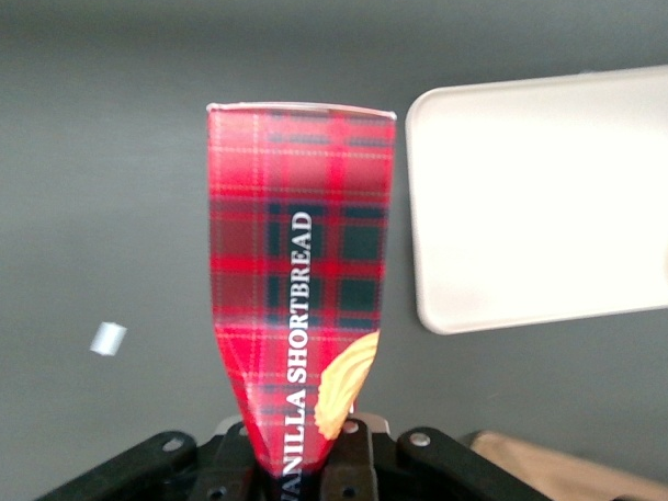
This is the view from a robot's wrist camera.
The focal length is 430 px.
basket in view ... No
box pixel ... (299, 315)
